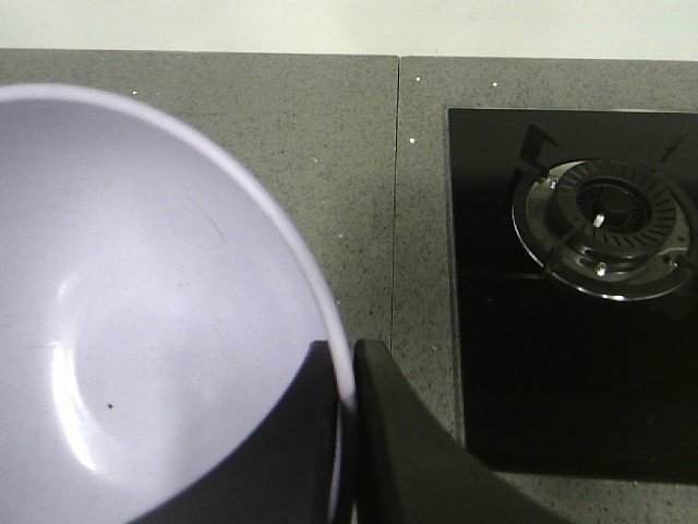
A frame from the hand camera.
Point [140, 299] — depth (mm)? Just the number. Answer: 160
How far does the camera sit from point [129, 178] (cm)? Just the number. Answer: 14.2
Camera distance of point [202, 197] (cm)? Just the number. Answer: 14.0
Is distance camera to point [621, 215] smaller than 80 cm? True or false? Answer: True
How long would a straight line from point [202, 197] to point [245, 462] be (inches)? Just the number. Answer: 3.3
